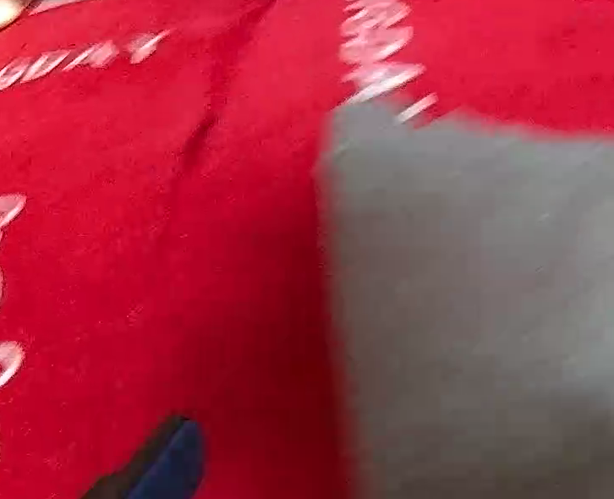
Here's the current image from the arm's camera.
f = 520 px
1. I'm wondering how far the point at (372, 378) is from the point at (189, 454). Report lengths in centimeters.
6.1 cm
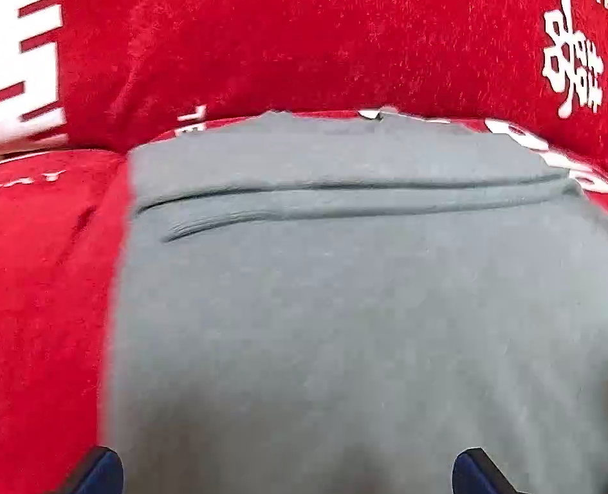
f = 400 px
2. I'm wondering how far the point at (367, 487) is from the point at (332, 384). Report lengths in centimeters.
5.1 cm
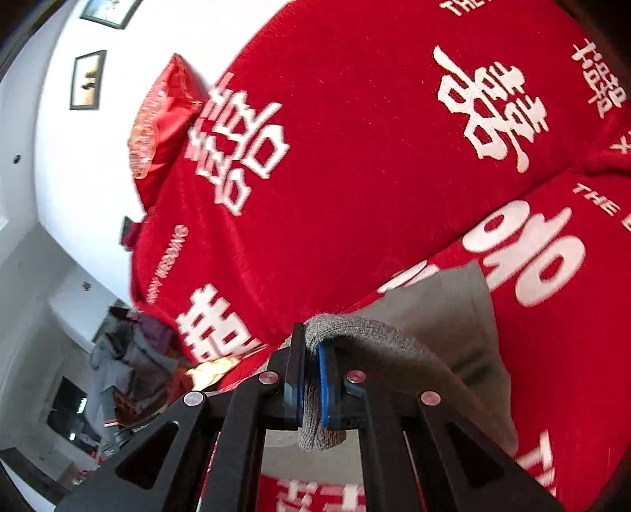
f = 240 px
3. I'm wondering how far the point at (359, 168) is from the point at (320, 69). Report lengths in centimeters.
17.7 cm
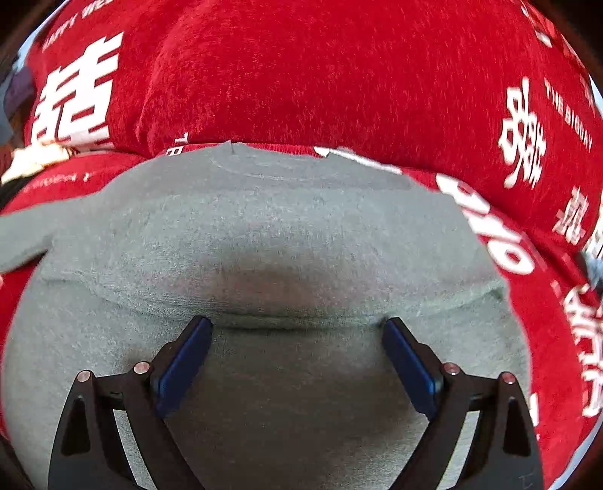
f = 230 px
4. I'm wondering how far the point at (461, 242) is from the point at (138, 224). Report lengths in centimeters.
28.4 cm
